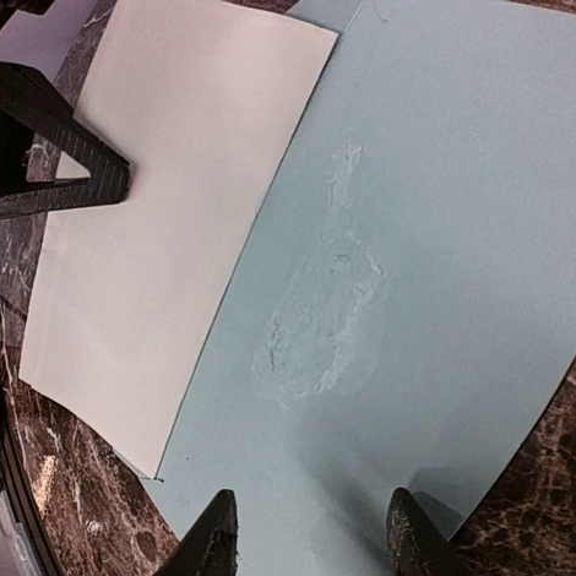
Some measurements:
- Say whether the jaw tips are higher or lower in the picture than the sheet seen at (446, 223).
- lower
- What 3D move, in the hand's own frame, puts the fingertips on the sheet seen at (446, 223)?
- 33mm to the right, 60mm up, 36mm forward
